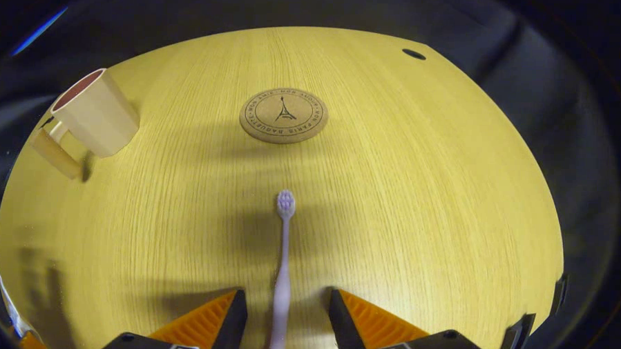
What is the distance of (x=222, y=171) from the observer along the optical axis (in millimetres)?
184

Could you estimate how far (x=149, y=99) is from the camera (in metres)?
0.240

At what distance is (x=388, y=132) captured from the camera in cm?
23.2

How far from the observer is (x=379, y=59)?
35.4 centimetres

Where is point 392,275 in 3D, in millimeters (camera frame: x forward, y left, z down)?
(149, -67, 86)

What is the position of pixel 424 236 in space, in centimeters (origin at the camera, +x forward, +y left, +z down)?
(16.9, -10.1, 5.7)

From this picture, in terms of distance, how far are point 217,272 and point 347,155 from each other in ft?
0.523

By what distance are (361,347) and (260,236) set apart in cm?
11.3

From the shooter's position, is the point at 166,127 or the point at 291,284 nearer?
the point at 291,284

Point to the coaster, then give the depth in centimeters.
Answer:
[282,115], 22.9 centimeters

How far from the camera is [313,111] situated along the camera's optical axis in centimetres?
23.7

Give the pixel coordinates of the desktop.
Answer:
[423, 210]

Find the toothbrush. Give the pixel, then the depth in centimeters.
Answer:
(281, 278), 13.6 centimeters

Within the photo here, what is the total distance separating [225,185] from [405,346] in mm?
178

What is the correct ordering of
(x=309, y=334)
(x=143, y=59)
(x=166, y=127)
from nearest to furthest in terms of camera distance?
(x=309, y=334) → (x=166, y=127) → (x=143, y=59)

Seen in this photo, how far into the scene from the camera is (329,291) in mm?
138

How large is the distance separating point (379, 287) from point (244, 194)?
0.136 metres

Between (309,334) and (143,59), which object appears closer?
(309,334)

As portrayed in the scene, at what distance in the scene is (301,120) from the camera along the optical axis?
22.7cm

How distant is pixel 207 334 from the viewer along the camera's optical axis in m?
0.071
